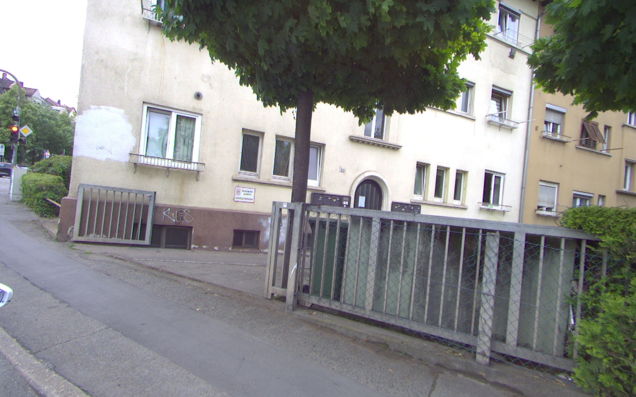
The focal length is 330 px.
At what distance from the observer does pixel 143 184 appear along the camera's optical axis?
7.08 metres

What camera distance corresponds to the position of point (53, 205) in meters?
8.17

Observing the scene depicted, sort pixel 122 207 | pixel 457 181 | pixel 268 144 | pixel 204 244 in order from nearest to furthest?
1. pixel 122 207
2. pixel 204 244
3. pixel 268 144
4. pixel 457 181

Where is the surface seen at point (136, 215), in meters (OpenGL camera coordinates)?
(-3.86, -0.17, -6.92)

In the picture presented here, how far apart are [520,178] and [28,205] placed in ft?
54.3

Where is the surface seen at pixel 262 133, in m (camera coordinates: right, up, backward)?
(-1.44, 1.79, -8.20)

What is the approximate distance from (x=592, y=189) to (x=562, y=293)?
49.0 ft

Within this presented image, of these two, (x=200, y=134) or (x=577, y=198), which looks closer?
(x=200, y=134)

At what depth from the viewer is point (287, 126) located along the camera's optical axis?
841cm

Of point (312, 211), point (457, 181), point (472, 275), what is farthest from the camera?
point (457, 181)

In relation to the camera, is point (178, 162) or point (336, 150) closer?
point (178, 162)

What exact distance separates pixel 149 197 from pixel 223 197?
62.6 inches

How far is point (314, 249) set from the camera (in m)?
4.10

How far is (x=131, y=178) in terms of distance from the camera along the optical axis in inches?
274

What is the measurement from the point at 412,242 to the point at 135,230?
628cm

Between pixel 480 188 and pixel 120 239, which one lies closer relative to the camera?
pixel 120 239

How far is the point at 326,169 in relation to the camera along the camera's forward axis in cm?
893

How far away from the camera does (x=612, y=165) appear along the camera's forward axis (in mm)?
14474

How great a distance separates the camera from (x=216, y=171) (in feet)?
25.3

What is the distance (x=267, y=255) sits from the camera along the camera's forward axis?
814 centimetres

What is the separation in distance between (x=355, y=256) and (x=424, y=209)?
7.38 m

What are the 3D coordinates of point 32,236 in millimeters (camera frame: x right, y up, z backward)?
(-5677, -554, -6467)

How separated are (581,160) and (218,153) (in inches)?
577
